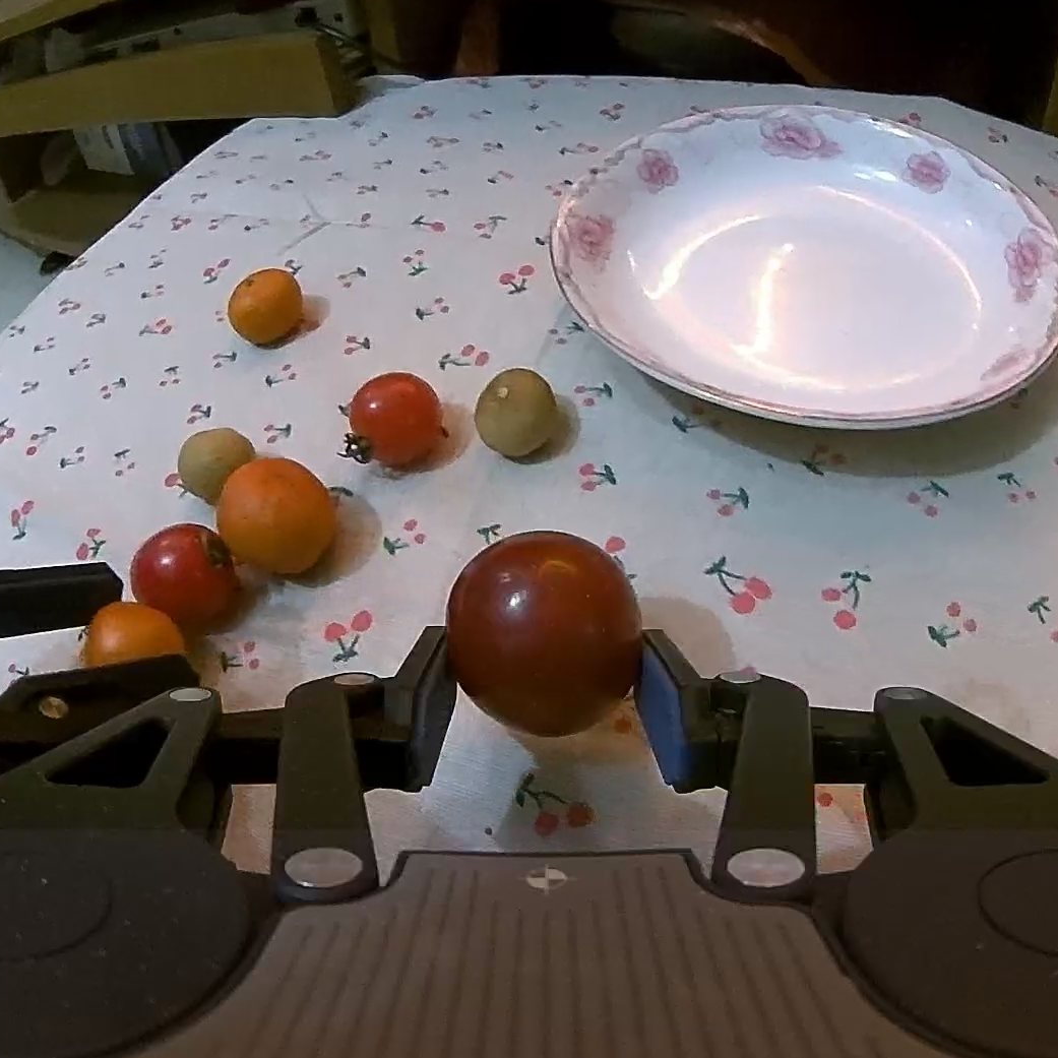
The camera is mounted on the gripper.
The span of the dark red apple from edge to edge is 1.3 inches.
Ranking the small tomato @ (392, 418) and the cherry-print tablecloth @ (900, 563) by depth, the farther comes out as the small tomato.
The dark red apple sits 4.8 inches from the camera.
To grasp the small tomato @ (392, 418), the gripper must open about 1.1 inches.
Measured from the camera, the closer of the small mandarin and the red tomato @ (183, 572) is the red tomato.
Judging by eye, the white flowered plate is 10.2 inches from the camera.
